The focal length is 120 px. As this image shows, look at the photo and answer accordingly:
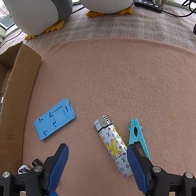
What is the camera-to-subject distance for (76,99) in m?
0.178

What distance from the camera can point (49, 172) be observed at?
63 millimetres

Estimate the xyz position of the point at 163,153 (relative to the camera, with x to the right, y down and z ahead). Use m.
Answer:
(0.085, 0.068, 0.122)

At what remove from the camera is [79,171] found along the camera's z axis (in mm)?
145

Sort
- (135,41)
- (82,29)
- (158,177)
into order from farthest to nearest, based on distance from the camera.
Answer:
(82,29) → (135,41) → (158,177)

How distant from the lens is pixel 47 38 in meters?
0.257

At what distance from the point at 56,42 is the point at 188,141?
0.305 m

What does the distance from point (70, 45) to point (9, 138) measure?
0.209 metres

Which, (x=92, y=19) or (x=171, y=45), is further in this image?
(x=92, y=19)

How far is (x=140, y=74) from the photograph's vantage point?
16.0 cm

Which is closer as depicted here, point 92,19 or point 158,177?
point 158,177

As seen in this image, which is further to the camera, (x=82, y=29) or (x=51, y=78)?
(x=82, y=29)

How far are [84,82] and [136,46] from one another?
10.5 cm

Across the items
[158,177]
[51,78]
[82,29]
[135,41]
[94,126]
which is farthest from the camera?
[82,29]

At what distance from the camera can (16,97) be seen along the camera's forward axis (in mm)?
171

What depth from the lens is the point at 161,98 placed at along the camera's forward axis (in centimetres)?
14.3

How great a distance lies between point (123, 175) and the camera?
124mm

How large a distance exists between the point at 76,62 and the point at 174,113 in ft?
0.576

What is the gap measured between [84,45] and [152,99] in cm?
15.3

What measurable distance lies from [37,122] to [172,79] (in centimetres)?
22.4

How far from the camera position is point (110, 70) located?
0.576 ft

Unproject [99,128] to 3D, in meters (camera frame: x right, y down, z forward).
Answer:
(0.002, 0.038, 0.144)

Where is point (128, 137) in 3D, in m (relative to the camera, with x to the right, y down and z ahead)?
(0.039, 0.050, 0.141)
